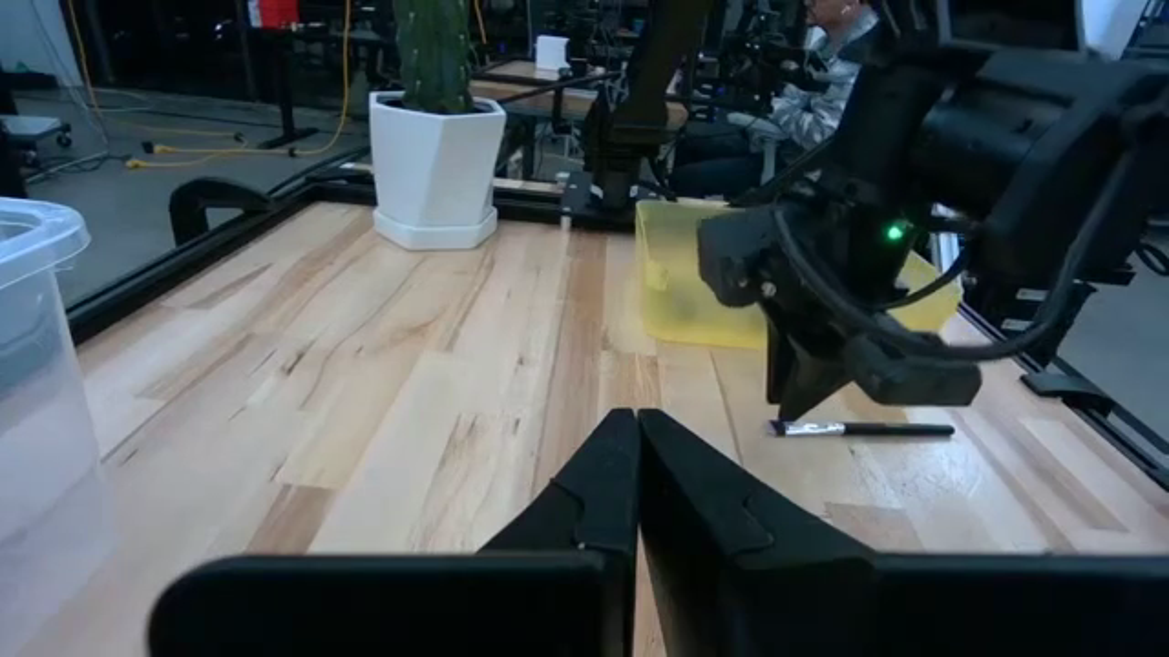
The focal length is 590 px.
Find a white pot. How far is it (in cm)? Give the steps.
Location: (435, 148)
Opposite edges: (437, 115), (437, 249)
Span in the image = 249 - 115 = 134 px
Actual span ~ 13.3 cm
Depth = focal length * actual span / span in the image = 590 * 13.3 / 134 = 58.6 cm
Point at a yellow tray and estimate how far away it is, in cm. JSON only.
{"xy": [684, 312], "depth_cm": 47.6}
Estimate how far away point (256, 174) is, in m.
3.439
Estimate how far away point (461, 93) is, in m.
0.585
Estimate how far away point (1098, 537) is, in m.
0.331
